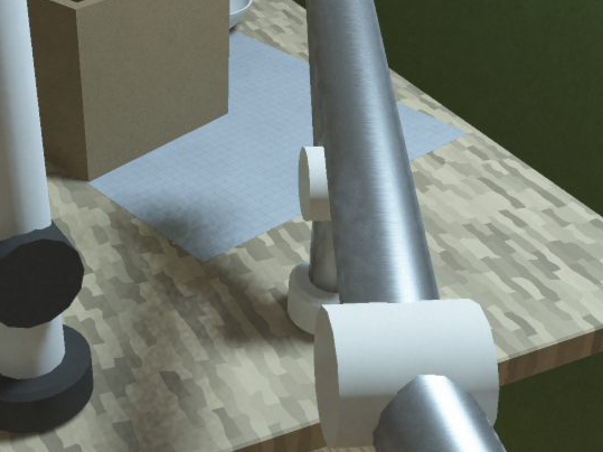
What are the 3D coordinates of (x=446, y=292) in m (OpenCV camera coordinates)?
(0.117, 0.053, 0.768)

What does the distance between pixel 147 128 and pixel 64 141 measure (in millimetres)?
84

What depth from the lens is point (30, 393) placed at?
594mm

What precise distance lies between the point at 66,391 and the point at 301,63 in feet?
2.086

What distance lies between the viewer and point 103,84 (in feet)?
2.787

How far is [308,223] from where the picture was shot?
844mm

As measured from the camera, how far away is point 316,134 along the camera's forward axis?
0.667 meters

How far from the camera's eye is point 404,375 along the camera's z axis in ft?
1.101

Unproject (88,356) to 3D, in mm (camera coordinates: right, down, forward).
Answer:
(-143, 88, 631)

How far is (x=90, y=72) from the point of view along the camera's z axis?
0.830m

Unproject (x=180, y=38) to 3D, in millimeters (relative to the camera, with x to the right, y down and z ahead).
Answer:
(-117, -182, 911)

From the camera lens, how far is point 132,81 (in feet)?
2.883

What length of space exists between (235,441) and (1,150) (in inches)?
9.56

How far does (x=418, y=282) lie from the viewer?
0.375 metres

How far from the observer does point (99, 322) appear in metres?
0.711
